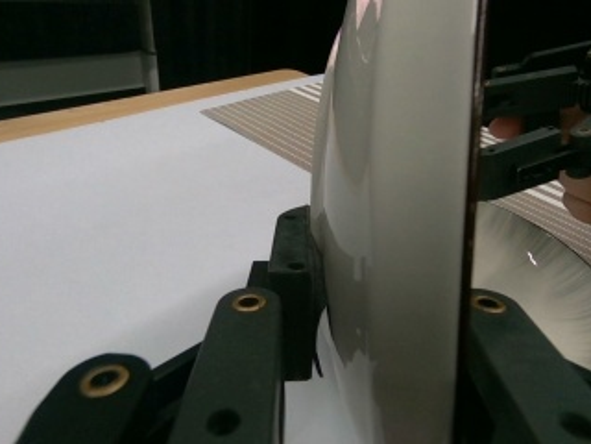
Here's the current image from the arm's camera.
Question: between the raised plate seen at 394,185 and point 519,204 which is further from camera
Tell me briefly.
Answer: Looks like point 519,204.

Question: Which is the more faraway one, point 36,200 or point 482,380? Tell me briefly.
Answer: That's point 36,200.

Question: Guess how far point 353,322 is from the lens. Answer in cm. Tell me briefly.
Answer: About 6.9 cm.

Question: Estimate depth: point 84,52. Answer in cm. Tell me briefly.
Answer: Its depth is about 146.7 cm.

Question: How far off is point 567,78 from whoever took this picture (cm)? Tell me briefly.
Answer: I'd say 20.0 cm.

